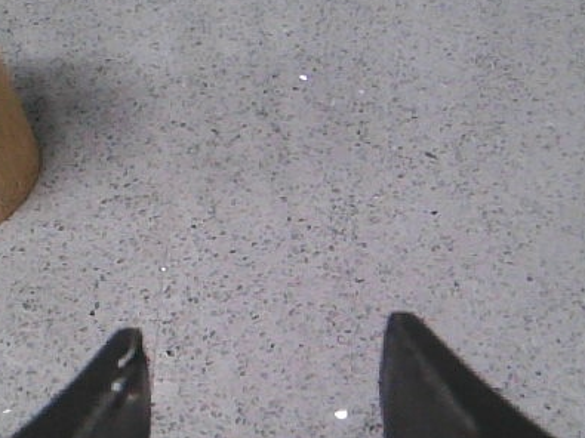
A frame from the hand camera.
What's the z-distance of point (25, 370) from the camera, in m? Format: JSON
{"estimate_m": 0.287}
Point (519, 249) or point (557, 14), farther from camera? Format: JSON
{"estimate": "point (557, 14)"}
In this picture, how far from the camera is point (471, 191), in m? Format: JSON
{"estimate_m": 0.336}
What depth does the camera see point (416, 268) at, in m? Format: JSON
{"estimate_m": 0.313}
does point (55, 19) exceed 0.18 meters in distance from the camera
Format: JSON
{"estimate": true}
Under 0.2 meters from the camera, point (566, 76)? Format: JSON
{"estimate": false}
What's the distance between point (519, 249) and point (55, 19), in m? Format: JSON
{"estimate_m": 0.280}
